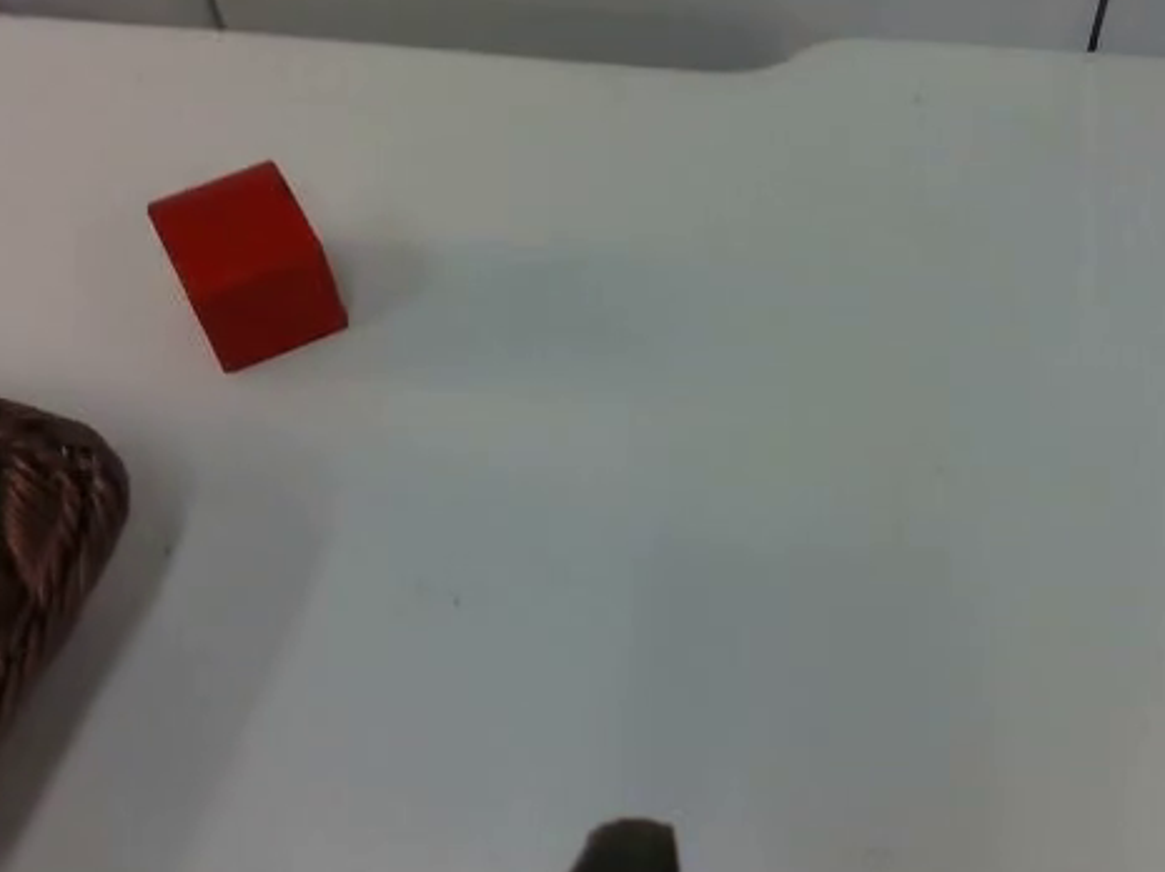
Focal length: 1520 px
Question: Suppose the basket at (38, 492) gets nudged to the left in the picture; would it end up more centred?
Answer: No

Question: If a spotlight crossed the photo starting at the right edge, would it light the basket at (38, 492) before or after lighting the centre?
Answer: After

